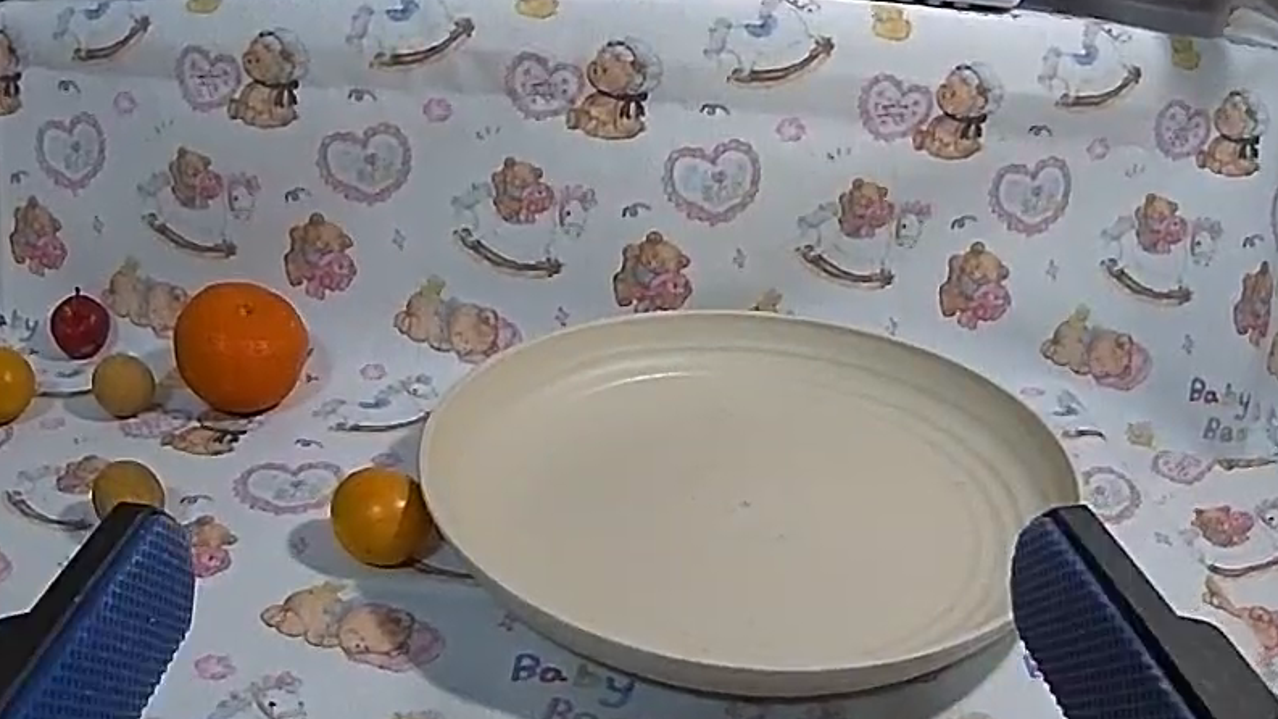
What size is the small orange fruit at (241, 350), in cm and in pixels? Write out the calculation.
True size: about 4.8 cm
Edge pixels: (241, 282), (241, 415)
Size in pixels = 415 - 282 = 133 px
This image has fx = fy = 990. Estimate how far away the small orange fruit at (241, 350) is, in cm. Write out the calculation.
Distance = focal length * true size / size in pixels = 990 * 4.8 / 133 = 35.7 cm
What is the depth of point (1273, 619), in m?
0.238
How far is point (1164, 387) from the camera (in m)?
0.363
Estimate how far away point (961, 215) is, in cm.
37.8
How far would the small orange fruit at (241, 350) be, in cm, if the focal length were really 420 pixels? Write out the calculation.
Distance = focal length * true size / size in pixels = 420 * 4.8 / 133 = 15.2 cm
